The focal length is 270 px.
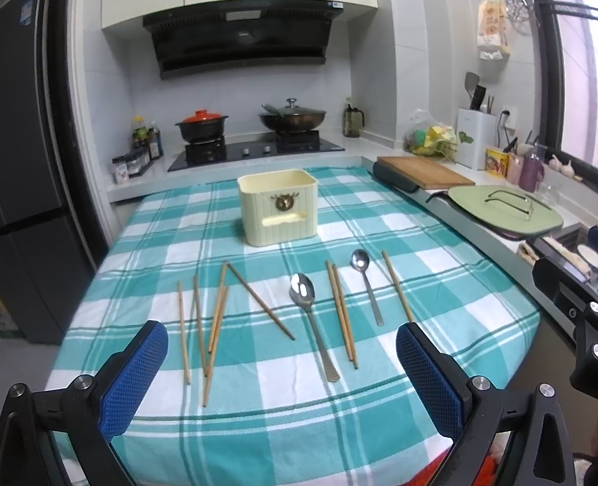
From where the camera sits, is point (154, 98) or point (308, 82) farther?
point (308, 82)

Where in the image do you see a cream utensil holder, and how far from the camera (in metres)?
[278,206], 0.543 metres

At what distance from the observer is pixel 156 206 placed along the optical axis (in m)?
0.812

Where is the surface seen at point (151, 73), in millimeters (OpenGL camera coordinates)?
(-769, 919, -1100)

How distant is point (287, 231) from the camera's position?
58.1 centimetres

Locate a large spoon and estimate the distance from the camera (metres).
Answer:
[310, 321], 0.390 metres

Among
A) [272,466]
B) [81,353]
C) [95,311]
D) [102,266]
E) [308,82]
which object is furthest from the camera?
[308,82]

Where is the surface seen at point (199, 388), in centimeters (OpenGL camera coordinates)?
(-12.0, -18.0, -28.8)

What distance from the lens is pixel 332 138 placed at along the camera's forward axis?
1393mm

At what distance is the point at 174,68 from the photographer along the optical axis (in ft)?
3.466

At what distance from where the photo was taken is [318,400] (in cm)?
27.7

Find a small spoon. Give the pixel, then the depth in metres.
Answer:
(367, 283), 0.462 metres

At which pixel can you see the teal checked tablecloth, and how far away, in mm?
(283, 417), 259 mm

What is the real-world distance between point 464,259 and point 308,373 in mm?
411

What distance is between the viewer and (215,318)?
0.388 m

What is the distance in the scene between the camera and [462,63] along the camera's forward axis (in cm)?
83.3

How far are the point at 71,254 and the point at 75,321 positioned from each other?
2.382 feet

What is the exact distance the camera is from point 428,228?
63.0 cm

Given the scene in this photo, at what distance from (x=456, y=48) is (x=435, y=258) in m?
0.986

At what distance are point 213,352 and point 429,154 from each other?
1093 mm

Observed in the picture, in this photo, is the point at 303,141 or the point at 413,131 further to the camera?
the point at 303,141
